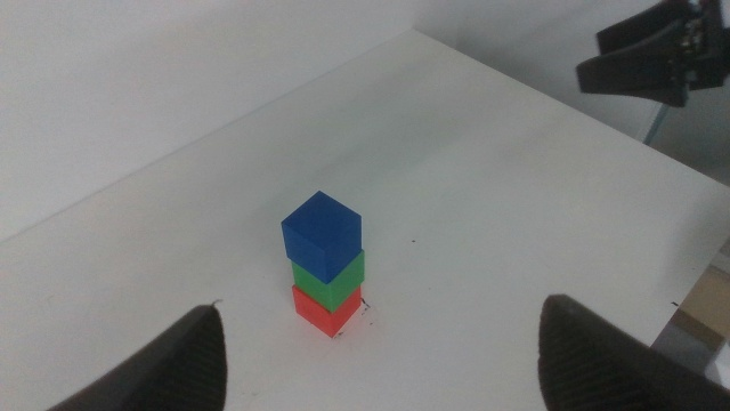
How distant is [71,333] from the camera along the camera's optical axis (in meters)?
0.548

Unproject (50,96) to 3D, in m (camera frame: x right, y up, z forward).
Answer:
(-0.350, 0.122, 0.566)

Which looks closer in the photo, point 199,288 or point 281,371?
point 281,371

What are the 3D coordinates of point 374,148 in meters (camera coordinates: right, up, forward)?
(0.006, 0.082, 0.712)

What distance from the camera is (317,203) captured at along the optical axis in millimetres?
452

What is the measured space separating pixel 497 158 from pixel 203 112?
1.339 ft

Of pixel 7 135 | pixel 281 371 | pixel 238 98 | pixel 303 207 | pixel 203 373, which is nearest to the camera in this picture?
pixel 203 373

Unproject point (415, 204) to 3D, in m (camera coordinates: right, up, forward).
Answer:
(0.056, 0.004, 0.645)

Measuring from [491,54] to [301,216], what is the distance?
741 mm

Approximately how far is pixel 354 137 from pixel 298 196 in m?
0.129

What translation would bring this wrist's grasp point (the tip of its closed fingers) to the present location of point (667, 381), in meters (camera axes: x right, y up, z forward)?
(0.041, 0.002, -0.040)

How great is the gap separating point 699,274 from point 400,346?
1.108 feet

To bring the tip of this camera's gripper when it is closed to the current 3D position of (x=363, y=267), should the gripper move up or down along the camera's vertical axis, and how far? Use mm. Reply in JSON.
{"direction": "down", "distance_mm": 29}

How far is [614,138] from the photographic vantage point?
70.6 cm

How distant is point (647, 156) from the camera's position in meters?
0.682

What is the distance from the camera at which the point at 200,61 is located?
2.193ft

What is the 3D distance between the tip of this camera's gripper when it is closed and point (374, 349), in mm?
420

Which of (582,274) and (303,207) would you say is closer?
(303,207)

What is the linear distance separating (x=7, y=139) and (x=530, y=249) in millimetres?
592

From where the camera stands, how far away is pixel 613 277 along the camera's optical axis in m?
0.568

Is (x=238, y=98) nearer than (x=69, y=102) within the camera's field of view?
No

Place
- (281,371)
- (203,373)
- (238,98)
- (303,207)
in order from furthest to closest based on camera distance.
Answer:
(238,98) → (281,371) → (303,207) → (203,373)

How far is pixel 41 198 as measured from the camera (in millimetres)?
627

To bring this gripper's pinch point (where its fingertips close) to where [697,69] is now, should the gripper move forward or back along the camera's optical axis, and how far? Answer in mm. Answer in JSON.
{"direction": "forward", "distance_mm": 184}

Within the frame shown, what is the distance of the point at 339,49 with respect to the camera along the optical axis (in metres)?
0.827

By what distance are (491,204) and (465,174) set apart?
0.059 m

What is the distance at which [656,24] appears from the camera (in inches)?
14.49
